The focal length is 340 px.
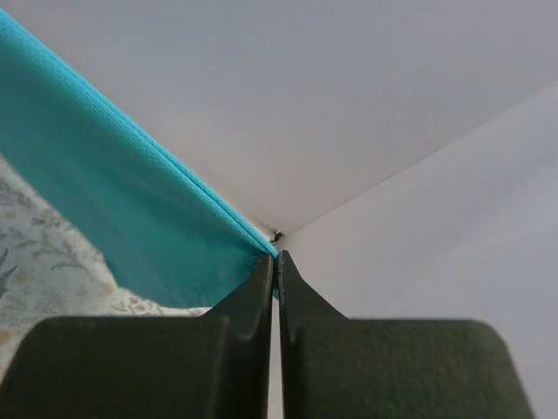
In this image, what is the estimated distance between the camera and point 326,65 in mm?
564

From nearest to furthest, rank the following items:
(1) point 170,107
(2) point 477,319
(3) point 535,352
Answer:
(3) point 535,352 < (2) point 477,319 < (1) point 170,107

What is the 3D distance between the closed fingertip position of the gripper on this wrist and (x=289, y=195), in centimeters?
64.2

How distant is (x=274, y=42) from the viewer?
0.56 m

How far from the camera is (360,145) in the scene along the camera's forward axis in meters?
0.66

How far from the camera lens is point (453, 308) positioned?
0.42 metres

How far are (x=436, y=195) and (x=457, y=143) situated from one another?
0.369ft

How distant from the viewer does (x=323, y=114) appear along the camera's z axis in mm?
628

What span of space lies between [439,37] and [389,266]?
352mm

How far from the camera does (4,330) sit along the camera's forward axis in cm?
44.1

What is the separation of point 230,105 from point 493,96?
448mm

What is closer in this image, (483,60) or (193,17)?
(483,60)

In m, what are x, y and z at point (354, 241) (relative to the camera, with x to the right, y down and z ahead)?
(0.143, 0.053, 0.652)

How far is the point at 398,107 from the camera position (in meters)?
0.59

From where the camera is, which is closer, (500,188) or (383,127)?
(500,188)

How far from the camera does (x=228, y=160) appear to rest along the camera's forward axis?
29.54 inches

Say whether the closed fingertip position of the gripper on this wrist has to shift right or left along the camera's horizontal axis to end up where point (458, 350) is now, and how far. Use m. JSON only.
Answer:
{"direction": "right", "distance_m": 0.018}

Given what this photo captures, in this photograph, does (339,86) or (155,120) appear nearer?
(339,86)

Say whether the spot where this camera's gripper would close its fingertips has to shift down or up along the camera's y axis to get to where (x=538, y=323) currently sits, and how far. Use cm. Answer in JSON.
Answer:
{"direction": "down", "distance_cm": 9.2}

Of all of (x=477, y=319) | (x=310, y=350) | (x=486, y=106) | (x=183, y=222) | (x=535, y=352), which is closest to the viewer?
(x=310, y=350)

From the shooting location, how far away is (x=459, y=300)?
42.0 centimetres

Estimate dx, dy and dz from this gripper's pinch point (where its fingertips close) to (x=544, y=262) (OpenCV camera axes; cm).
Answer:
(29.5, 3.5, 22.6)

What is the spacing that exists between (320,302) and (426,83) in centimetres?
56.4

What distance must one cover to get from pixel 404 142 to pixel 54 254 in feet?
2.02

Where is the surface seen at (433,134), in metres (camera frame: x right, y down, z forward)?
(0.275, -0.140, 0.607)

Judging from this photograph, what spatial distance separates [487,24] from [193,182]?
0.55 meters

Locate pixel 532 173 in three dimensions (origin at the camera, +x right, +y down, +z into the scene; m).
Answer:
(0.337, -0.053, 0.452)
